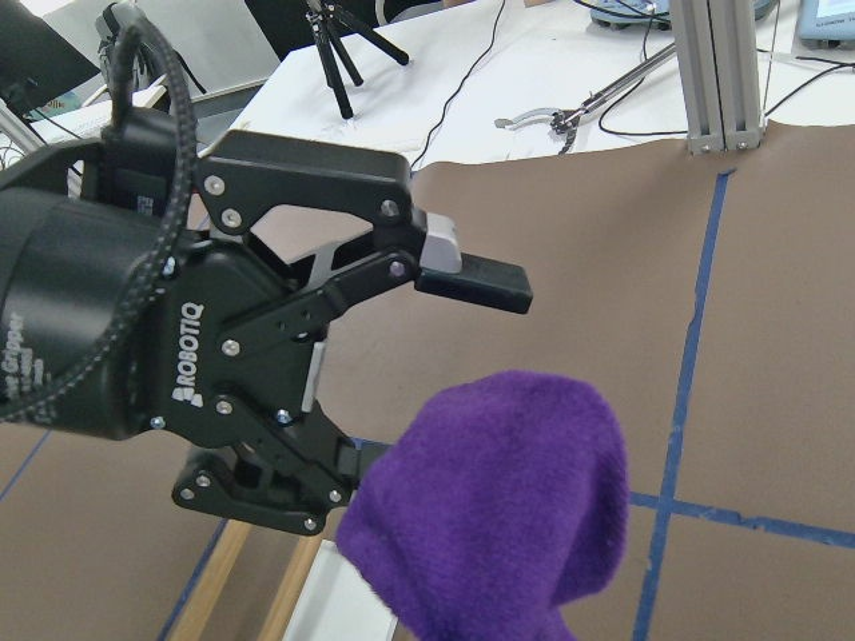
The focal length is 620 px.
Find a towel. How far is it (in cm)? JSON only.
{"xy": [488, 521], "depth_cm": 15.6}
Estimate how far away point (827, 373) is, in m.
0.450
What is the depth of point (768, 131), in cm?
61.2
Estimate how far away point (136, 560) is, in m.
0.635
